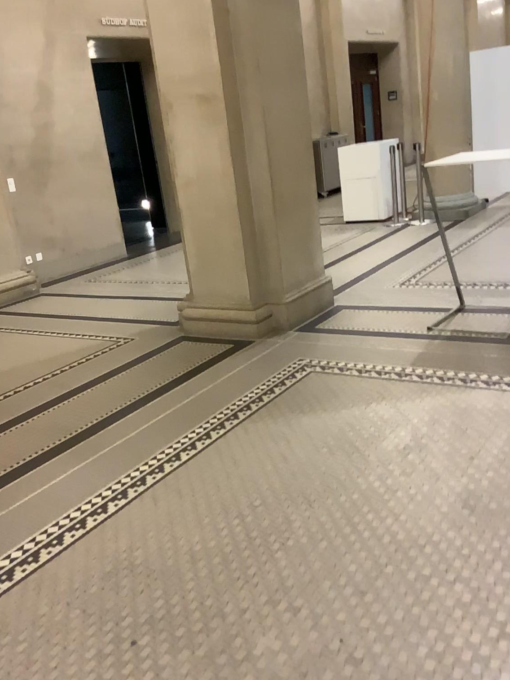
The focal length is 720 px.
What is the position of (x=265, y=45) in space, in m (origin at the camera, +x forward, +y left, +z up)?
(4.81, -0.07, 1.98)

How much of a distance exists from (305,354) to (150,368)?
3.41ft

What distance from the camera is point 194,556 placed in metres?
2.65

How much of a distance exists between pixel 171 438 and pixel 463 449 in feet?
4.75

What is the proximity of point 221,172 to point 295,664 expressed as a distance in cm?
362

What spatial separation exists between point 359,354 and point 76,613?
103 inches

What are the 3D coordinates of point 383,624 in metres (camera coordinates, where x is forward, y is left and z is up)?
(2.18, -0.39, -0.87)

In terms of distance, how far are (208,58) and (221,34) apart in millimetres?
172

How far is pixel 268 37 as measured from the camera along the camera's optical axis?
4803 mm

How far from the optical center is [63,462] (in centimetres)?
359

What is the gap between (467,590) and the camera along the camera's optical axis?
2.28m

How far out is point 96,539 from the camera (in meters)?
2.84

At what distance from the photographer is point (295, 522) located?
9.15 feet

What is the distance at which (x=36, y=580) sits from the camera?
2.62 metres

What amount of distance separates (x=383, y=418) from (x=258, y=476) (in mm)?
784

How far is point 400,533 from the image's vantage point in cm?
263

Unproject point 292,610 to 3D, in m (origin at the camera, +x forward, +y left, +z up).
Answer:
(2.30, -0.12, -0.87)

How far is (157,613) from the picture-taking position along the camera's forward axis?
2361mm
